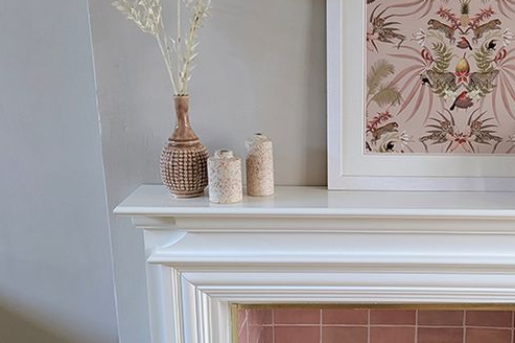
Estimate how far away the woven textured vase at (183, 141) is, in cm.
175.4
